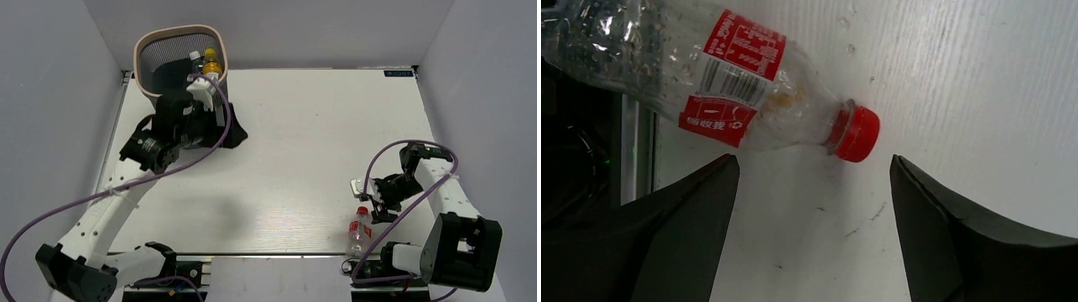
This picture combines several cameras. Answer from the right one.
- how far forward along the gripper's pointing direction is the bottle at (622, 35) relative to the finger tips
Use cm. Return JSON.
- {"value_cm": 3.6}
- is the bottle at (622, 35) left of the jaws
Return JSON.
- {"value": true}
